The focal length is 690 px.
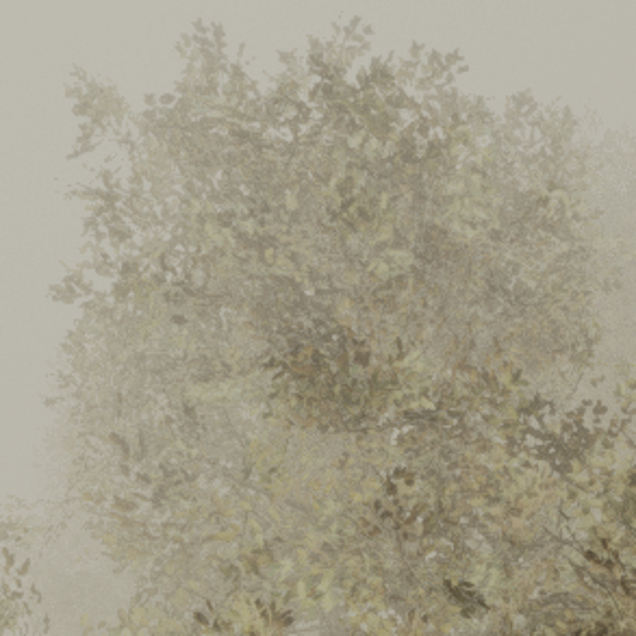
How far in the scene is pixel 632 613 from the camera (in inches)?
254

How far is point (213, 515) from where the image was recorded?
7225mm

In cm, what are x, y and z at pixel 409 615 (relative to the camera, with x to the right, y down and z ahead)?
(73, 223, 534)

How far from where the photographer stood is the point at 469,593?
5.10m

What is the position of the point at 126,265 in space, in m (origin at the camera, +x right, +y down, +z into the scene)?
(-1.75, -0.53, 6.84)

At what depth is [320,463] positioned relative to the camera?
7.77 m

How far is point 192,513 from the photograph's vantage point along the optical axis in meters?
6.99

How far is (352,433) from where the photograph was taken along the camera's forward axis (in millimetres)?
5788

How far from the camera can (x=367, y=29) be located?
856cm

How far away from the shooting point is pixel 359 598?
18.4ft

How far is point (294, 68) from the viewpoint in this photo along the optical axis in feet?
28.0

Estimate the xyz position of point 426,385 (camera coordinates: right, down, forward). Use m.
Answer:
(0.94, 0.54, 5.75)
